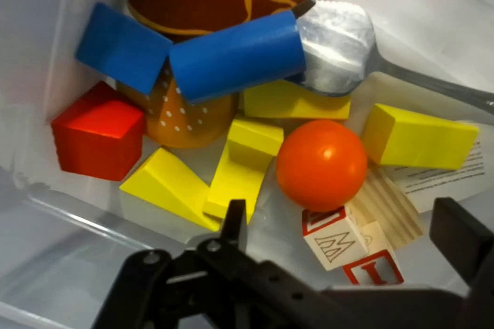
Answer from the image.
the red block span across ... 4 centimetres
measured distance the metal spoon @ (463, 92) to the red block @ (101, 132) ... 19 centimetres
